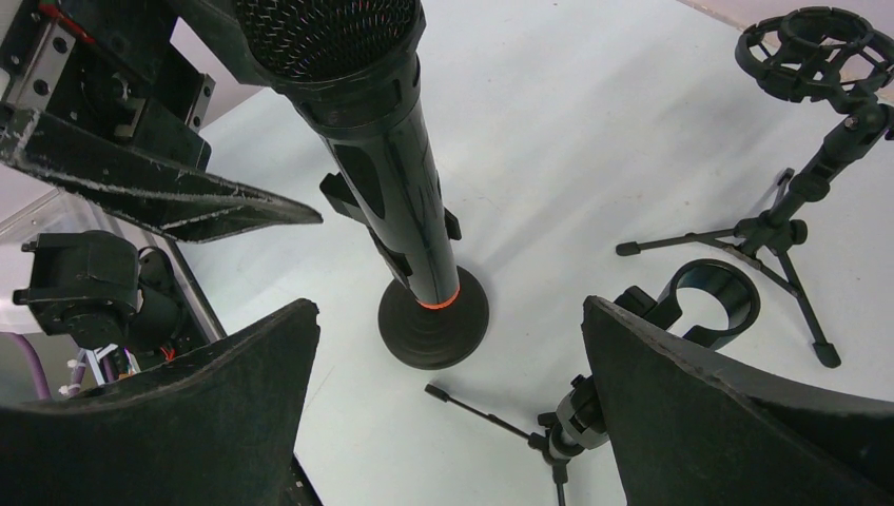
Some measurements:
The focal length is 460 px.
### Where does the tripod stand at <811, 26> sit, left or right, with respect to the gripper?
Right

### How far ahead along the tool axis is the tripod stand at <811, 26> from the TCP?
240 millimetres

